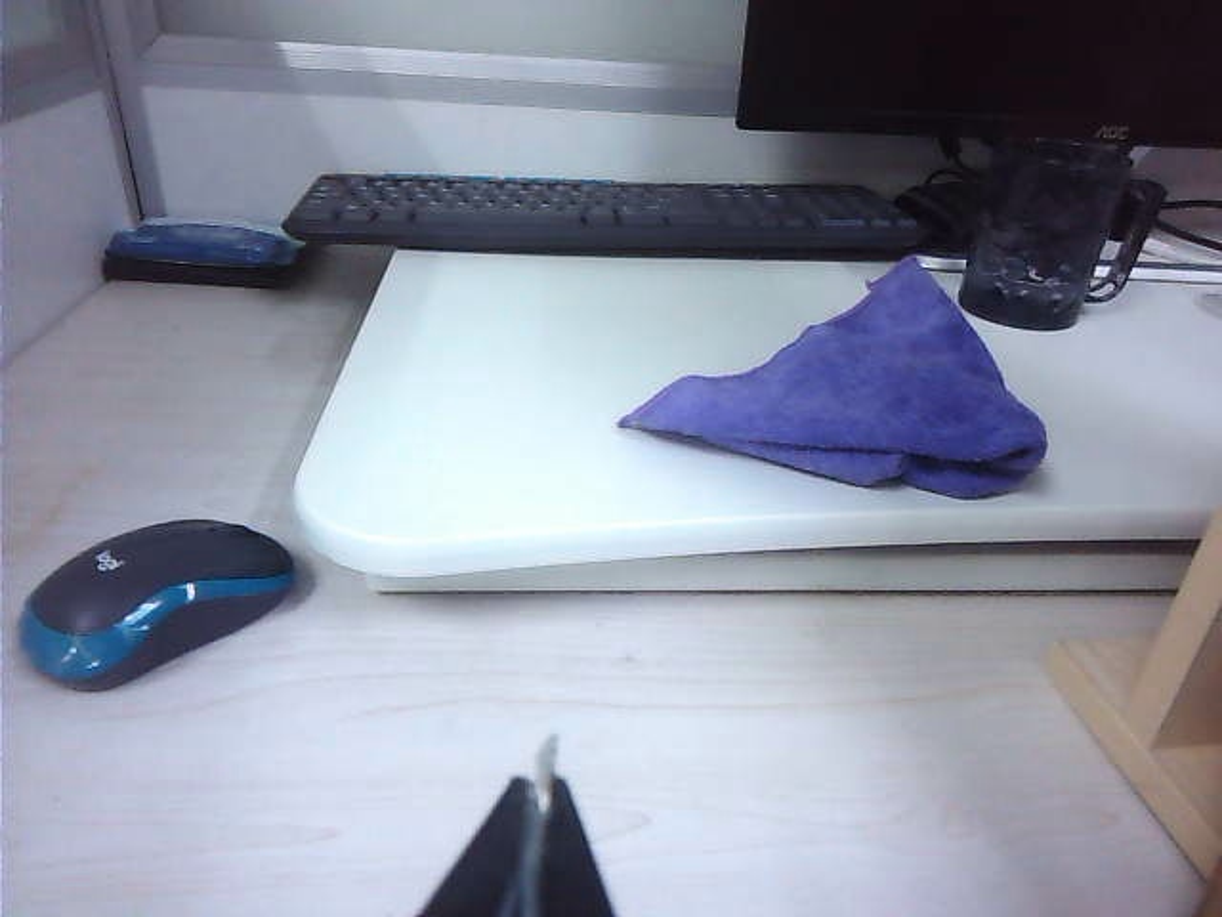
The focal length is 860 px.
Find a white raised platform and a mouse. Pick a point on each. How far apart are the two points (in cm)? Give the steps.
White raised platform: at (499, 497), depth ≈ 33.9 cm
Mouse: at (144, 598), depth ≈ 31.0 cm
Gap in the image plane ≈ 12.7 cm
Depth gap = 33.9 - 31.0 = 2.9 cm
Distance = √(gap in the image plane² + depth gap²) = √(12.7² + 2.9²) = 13.0 cm
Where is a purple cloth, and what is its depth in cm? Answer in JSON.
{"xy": [860, 392], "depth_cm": 37.0}
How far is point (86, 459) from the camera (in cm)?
43.7
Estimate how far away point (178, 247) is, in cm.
64.1
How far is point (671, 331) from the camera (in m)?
0.493
